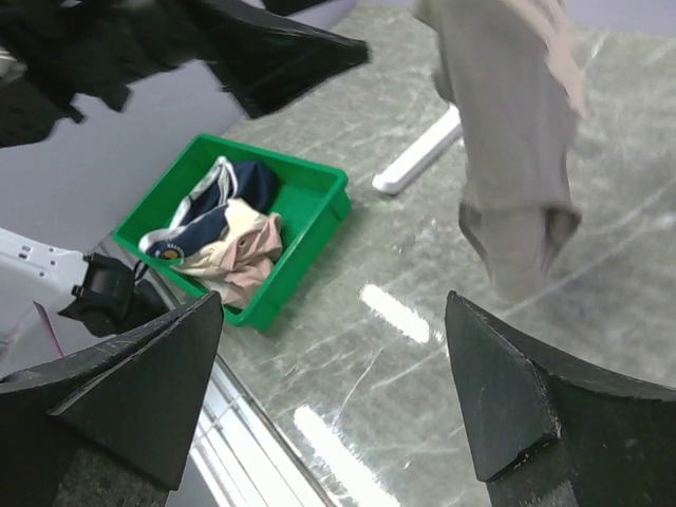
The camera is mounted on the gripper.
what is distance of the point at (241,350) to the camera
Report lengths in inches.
21.6

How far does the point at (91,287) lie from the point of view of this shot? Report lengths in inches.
19.9

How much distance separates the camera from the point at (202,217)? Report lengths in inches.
24.7

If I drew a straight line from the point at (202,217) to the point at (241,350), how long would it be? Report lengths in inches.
8.4

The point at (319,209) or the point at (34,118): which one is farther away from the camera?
point at (319,209)

